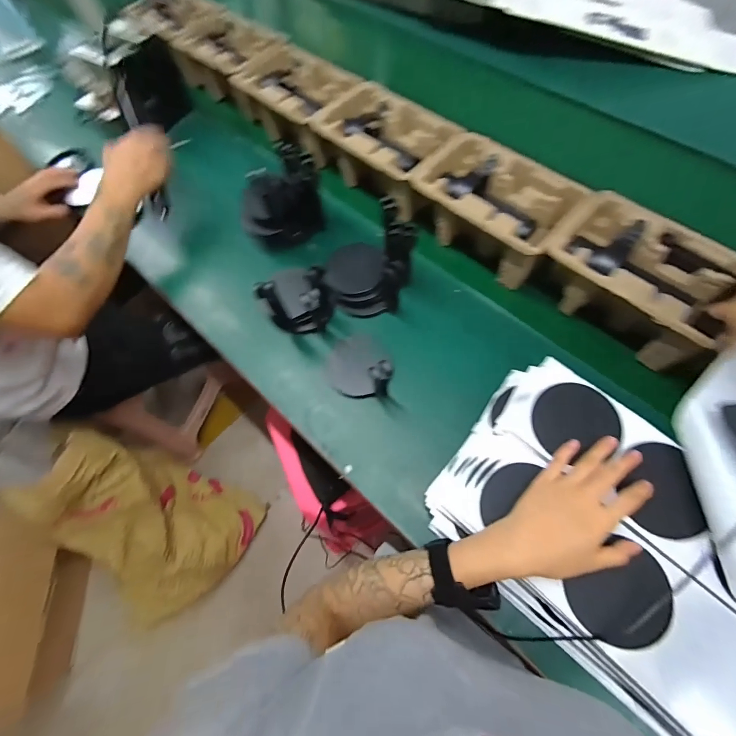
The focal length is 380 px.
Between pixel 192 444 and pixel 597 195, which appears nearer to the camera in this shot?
pixel 597 195

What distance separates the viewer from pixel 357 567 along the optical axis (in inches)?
16.49

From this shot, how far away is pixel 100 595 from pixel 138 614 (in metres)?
0.321

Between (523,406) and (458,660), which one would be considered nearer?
(458,660)

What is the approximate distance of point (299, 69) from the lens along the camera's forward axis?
0.720m

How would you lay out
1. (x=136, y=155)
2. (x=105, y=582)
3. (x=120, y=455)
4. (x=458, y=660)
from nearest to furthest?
1. (x=458, y=660)
2. (x=136, y=155)
3. (x=120, y=455)
4. (x=105, y=582)

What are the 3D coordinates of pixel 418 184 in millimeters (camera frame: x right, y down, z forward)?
(76, -278, 573)

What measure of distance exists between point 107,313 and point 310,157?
55.1 cm

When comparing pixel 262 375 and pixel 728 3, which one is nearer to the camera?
pixel 262 375

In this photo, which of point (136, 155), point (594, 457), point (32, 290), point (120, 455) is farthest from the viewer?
point (120, 455)

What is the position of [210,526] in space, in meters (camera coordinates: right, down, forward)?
(-0.434, 0.436, 1.038)

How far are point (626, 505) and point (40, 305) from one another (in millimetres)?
754

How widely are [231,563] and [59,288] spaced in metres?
0.867

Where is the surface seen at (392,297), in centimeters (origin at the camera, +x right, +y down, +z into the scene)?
(3.8, -10.9, 57.9)

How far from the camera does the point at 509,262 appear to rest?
0.567m

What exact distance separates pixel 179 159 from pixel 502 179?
0.658m

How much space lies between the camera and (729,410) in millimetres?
360

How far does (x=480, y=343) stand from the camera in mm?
584

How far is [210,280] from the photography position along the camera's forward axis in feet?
2.473

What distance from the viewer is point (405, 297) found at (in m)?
0.590

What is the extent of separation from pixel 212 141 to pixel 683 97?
117.8 cm

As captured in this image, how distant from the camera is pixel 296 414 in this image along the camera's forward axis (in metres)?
0.552

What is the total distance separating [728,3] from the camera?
47.94 inches
